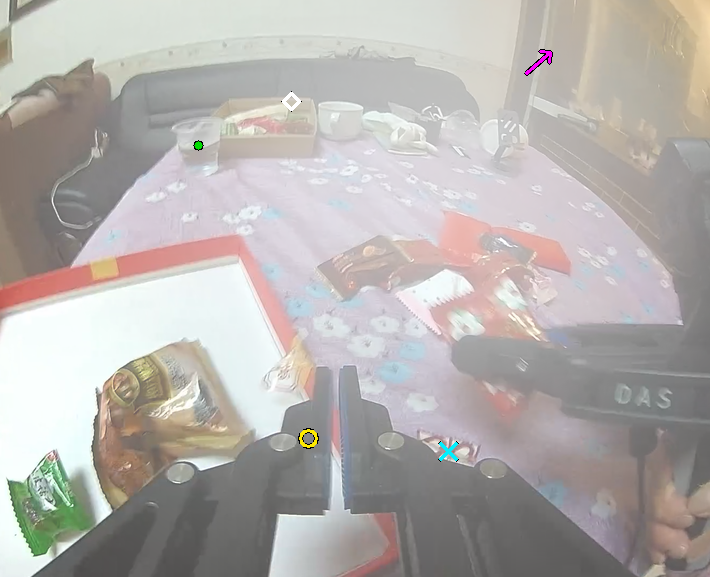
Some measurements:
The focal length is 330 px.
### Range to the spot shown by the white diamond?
673 mm.

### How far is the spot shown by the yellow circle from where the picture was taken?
86 mm.

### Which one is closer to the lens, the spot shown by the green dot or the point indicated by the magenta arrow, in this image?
The spot shown by the green dot.

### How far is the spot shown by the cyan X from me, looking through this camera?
178 mm.

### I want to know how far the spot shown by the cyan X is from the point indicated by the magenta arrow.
1833 mm.

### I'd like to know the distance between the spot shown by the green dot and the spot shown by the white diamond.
370 mm.

